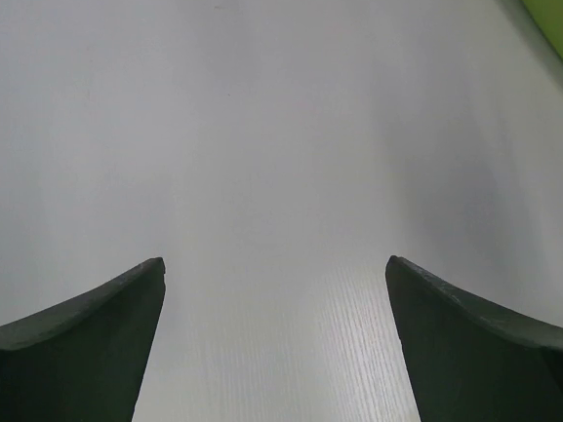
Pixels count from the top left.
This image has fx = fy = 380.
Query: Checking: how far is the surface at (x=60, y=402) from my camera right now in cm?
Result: 7.8
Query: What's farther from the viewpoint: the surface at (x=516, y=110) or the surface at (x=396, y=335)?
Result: surface at (x=516, y=110)
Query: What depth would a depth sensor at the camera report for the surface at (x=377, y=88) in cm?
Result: 45.1
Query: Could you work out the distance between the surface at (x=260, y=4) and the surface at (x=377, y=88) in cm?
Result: 17.0
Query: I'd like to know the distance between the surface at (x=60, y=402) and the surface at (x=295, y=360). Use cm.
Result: 31.2
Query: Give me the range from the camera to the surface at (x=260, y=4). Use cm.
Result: 45.5
